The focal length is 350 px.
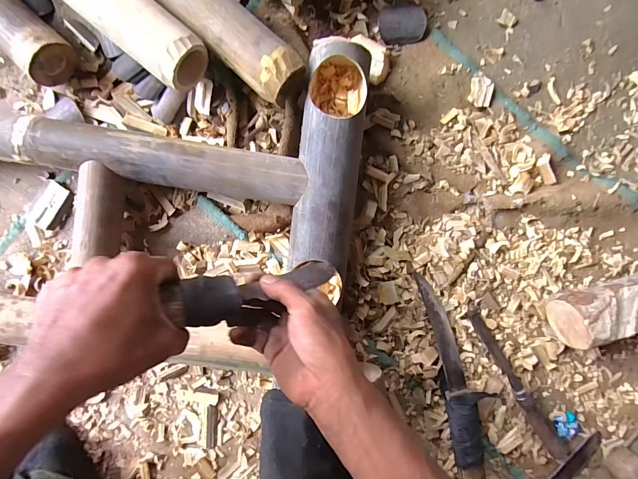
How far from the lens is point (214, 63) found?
0.443 metres

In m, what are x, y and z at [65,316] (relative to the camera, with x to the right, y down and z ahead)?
(-0.170, 0.052, 0.232)

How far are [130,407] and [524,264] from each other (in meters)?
0.592

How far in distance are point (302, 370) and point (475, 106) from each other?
422 mm

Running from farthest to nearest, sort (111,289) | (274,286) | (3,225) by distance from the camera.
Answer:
(3,225) > (274,286) > (111,289)

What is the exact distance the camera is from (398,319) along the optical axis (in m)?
0.494

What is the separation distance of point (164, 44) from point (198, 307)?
0.292m

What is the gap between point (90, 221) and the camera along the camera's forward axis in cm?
41.1

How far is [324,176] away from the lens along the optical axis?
0.408 m

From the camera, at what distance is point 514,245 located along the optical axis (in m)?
0.499

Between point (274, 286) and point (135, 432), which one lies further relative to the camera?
point (135, 432)

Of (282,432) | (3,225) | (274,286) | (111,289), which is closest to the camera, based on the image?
(111,289)

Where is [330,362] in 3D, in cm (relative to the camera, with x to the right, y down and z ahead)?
(0.9, 10.0, 28.2)

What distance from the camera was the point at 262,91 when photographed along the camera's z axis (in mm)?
412

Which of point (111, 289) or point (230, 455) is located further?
point (230, 455)

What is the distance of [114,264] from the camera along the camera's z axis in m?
0.258

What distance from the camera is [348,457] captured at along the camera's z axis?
0.288m

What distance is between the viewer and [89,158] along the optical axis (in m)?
0.405

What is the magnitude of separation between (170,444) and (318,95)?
519 millimetres

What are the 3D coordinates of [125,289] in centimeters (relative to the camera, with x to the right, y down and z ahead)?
(-13.8, 3.5, 24.7)

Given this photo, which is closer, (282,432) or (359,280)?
(282,432)

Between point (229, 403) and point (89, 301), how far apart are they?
0.315m

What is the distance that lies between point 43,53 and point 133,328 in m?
0.386
